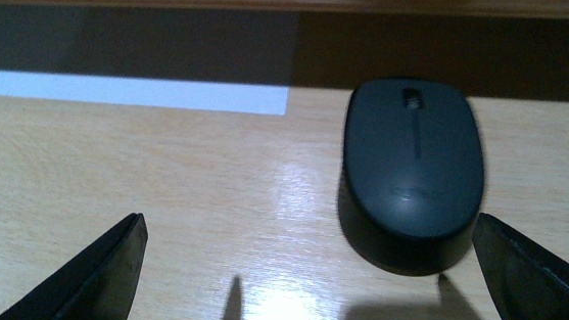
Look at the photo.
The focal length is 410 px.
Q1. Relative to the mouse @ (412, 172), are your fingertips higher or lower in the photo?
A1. Lower.

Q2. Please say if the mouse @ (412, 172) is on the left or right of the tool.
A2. right

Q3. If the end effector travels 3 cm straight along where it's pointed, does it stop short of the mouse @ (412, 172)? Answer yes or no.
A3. Yes.

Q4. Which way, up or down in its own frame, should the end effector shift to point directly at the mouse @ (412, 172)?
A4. Down.

